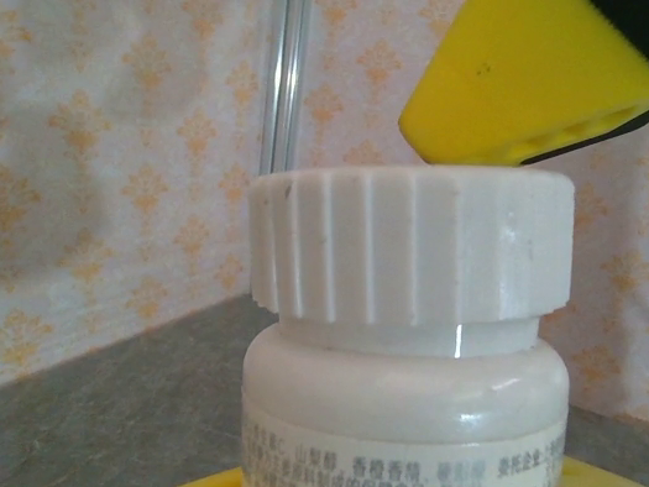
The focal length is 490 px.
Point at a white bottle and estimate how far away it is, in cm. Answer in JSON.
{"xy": [404, 389], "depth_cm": 5.1}
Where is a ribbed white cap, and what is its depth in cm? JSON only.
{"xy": [386, 246], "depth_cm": 5.0}
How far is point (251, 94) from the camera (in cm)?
62.5
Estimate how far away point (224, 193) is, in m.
0.631
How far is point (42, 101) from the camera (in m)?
0.397
